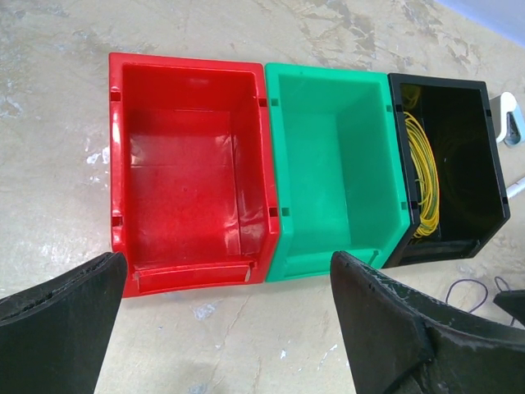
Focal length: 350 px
Input: Measured against the black bin seen at (450, 110), does the green bin seen at (337, 162) sit left or right in the frame?
A: right B: left
Output: B
Input: To place the black bin seen at (450, 110) at the red bin seen at (194, 199), would a person move it down or up in the picture?
A: up B: down
Output: B
Input: On the image's horizontal axis, does the red bin seen at (194, 199) fall left or right of the black bin seen at (450, 110)?
A: left B: right
Output: A
